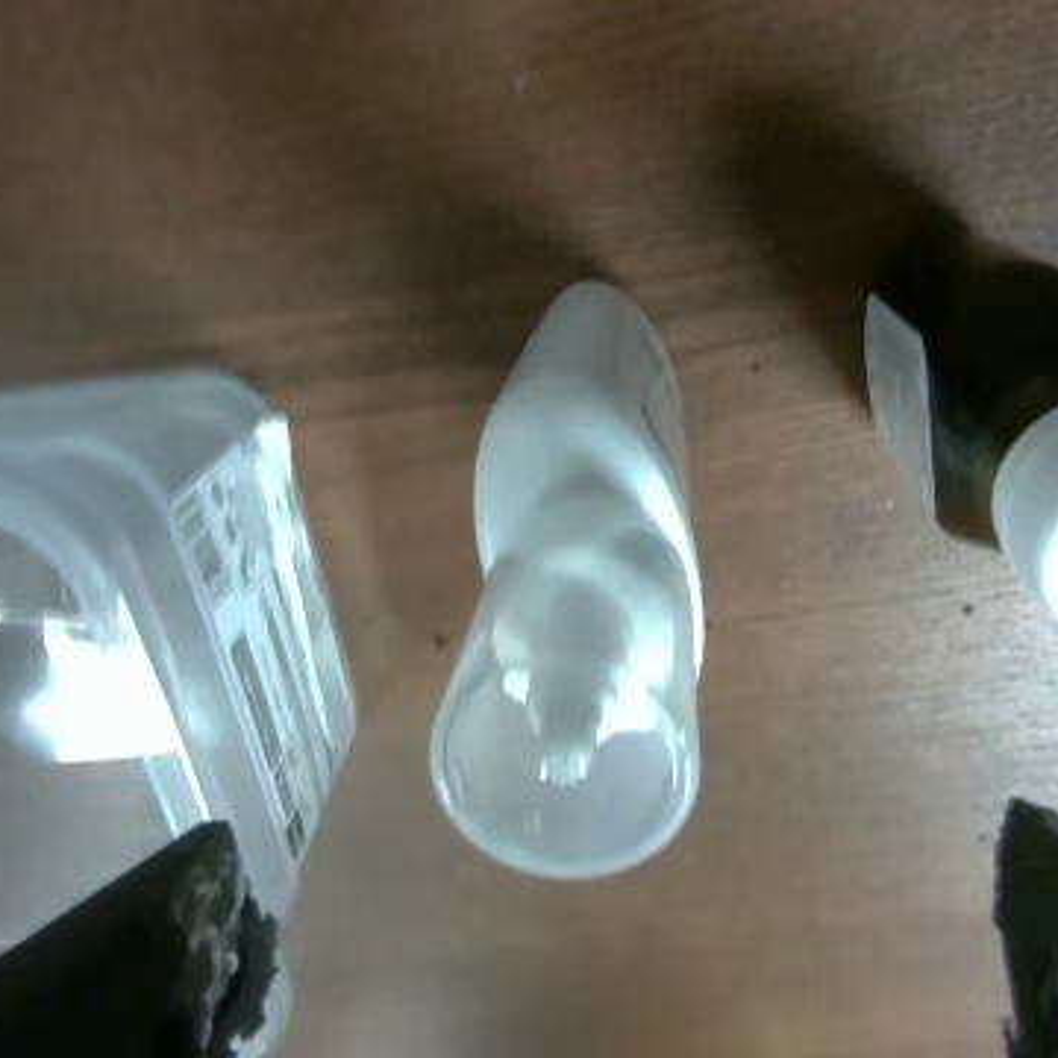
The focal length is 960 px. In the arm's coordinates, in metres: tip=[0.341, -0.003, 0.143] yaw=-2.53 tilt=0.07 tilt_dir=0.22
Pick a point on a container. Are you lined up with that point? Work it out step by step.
Container: at (568, 747)
Spot straight below the gripper: (599, 690)
Gap right in the image ≈ -0.004 m
Gap up in the image ≈ -0.007 m
Image right, in the arm's axes = (cos(yaw), sin(yaw)) = (cos(-2.53), sin(-2.53)) = (-0.819, -0.574)
Image up, in the arm's axes = (-sin(yaw), cos(yaw)) = (0.574, -0.819)
Move = gap right × image right + gap up × image up = -0.004 × (-0.819, -0.574) + (-0.007) × (0.574, -0.819) = (-0.001, 0.008) m
New position = tip + move = (0.341, -0.003) + (-0.001, 0.008) = (0.340, 0.005) m
Length of the move = √((-0.001)² + 0.008²) = 0.008 m
Lined up (within 0.02 m)? 0.008 < 0.02, so yes
